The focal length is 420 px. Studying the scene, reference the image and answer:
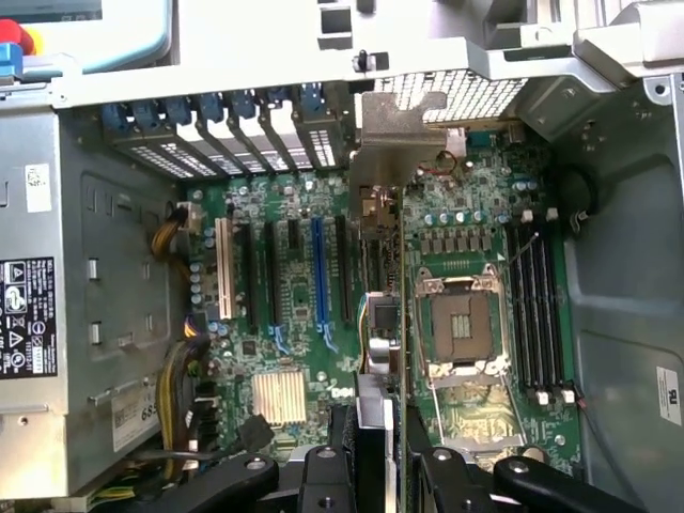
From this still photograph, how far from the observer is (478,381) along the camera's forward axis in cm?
34.3

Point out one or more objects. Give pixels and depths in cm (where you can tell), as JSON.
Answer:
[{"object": "silver bracket", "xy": [398, 138]}, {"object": "gpu", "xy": [376, 321]}, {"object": "pale gold finned heatsink", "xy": [280, 398], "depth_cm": 35.9}]

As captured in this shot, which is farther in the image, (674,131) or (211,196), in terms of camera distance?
(211,196)

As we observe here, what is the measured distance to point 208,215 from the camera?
1.227 ft

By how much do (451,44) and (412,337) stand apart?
0.23 meters

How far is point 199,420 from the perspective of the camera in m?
0.35

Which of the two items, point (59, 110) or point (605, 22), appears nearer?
point (59, 110)

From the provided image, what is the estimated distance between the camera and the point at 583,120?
0.27 meters

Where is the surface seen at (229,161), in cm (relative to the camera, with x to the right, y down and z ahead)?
(-8.9, -7.9, 33.4)

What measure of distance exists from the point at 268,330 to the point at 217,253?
79 mm

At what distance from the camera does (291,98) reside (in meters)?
0.26

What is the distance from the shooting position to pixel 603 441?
1.026 ft

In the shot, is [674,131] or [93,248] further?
[93,248]

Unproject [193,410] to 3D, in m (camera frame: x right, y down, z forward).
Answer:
(-0.124, 0.126, 0.353)

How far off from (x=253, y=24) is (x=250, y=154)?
0.549 ft

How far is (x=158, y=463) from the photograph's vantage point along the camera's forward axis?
0.31m

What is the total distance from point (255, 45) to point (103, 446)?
35.5 centimetres

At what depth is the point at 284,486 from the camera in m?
0.10
